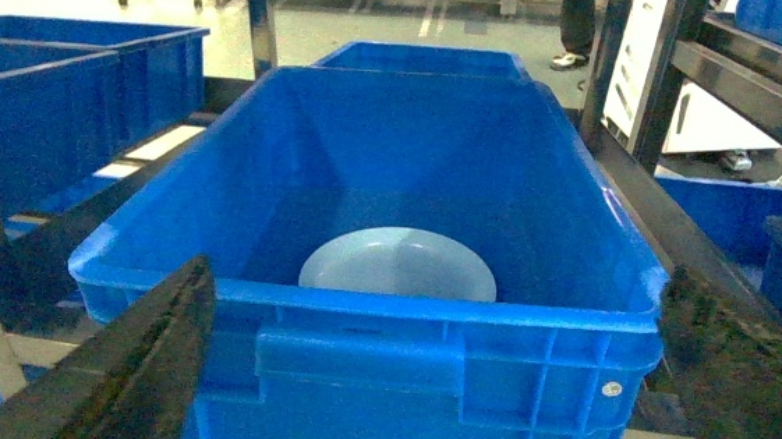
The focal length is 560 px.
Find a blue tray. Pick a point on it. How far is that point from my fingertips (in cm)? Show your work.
Where the fingertips would meet: at (437, 279), depth ≈ 10.1 cm
Blue tray: at (364, 383), depth ≈ 27.5 cm
Ahead = object depth − fingertip depth = 27.5 − 10.1 = 17.4 cm
Right of the fingertips ≈ -2.0 cm
Down from the fingertips ≈ 9.1 cm
Total distance = √(ahead² + right² + down²) = √(17.4² + (-2.0)² + 9.1²) = 19.7 cm
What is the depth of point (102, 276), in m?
0.28
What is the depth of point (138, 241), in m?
0.35
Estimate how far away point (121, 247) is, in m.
0.33
